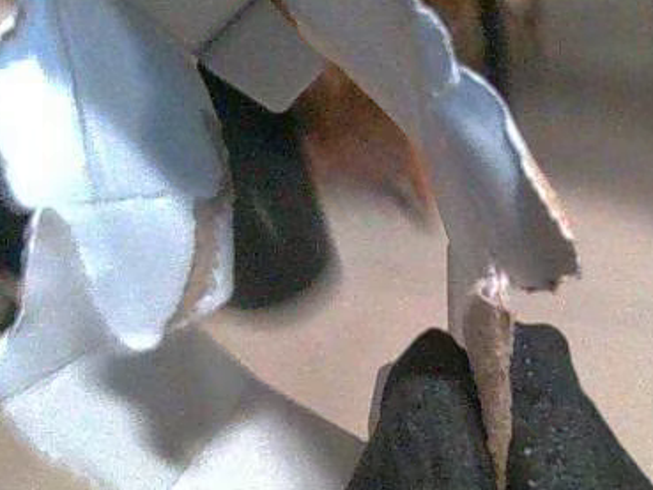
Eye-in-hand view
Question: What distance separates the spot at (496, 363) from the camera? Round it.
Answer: ~3 in.

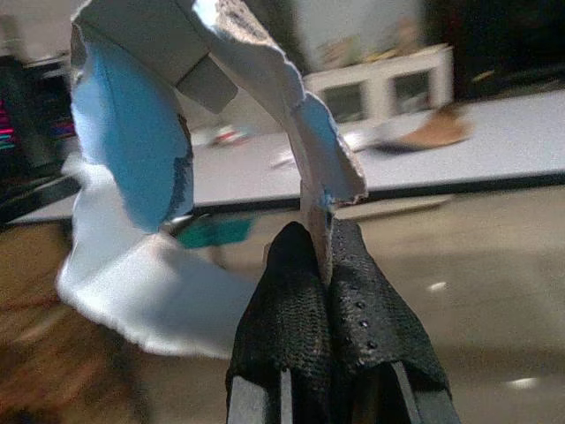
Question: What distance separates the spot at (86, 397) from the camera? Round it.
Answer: ~35 in.

